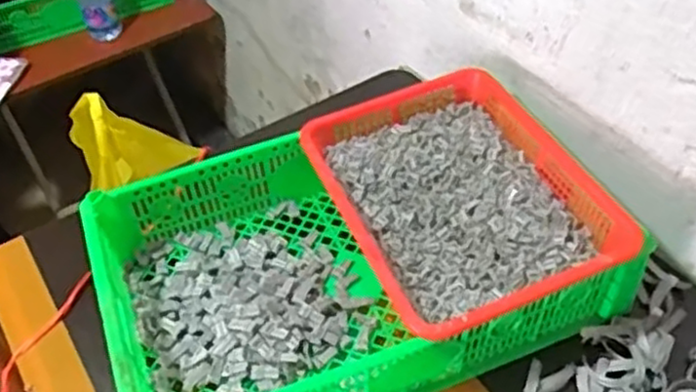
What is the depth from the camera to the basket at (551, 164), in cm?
71.9
